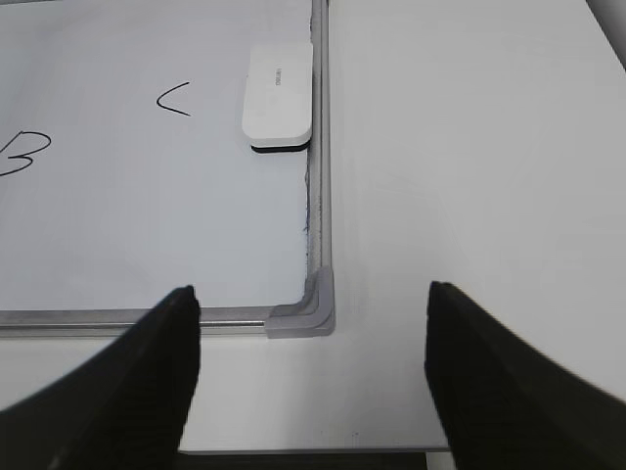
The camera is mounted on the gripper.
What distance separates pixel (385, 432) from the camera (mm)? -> 269mm.
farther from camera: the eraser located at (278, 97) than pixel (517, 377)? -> Yes.
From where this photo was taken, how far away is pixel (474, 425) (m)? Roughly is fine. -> 0.09m.
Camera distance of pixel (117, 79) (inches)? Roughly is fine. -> 18in.
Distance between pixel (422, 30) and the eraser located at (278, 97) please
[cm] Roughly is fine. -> 18cm.
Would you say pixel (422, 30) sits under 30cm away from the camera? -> No.
